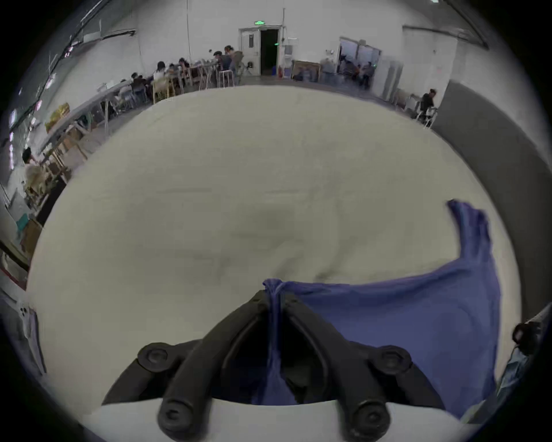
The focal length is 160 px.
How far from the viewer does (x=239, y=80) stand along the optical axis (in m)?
3.820

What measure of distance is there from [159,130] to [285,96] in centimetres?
48.6

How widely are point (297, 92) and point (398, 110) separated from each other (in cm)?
598.2

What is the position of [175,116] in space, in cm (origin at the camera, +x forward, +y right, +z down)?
(41.5, -34.6, -36.0)

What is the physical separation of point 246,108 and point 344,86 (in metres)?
6.649

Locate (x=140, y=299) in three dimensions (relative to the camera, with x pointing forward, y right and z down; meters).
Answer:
(0.148, -0.175, 0.101)

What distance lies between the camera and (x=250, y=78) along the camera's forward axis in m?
4.092

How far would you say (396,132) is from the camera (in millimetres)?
425

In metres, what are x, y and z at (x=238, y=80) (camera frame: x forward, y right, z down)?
(3.683, -1.156, -4.324)

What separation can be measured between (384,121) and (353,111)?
144 mm

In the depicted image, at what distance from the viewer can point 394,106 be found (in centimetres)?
401.0

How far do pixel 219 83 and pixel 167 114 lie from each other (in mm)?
4543

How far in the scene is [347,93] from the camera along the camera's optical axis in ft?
12.129

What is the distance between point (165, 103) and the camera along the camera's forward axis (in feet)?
2.002

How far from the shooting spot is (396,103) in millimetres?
3974

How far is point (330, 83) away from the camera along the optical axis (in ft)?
13.432

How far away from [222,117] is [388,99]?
6.905 meters

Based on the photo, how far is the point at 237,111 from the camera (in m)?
0.398
